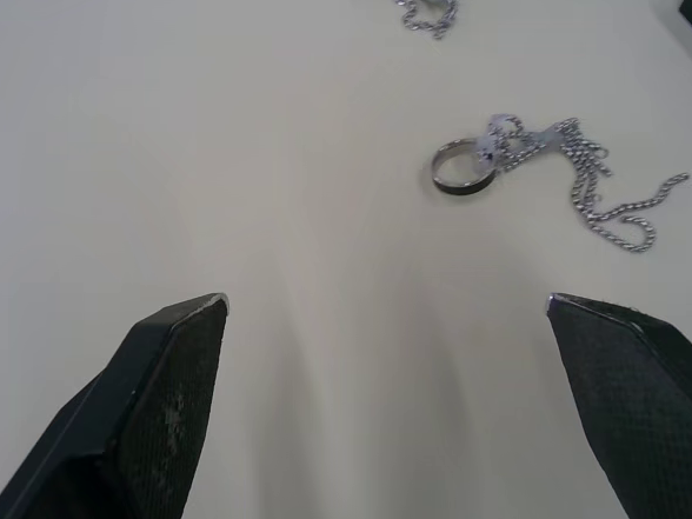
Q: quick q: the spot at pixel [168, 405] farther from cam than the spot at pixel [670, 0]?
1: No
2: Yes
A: 1
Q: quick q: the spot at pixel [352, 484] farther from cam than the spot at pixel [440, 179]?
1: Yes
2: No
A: 2
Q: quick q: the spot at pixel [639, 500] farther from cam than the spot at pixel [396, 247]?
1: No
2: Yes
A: 1
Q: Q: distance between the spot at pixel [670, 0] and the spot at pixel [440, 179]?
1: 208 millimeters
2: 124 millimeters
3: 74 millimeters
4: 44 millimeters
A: 2
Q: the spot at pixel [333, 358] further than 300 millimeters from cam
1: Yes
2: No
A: 2
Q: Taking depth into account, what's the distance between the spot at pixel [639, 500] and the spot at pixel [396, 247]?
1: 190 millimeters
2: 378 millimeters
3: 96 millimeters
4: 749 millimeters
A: 3
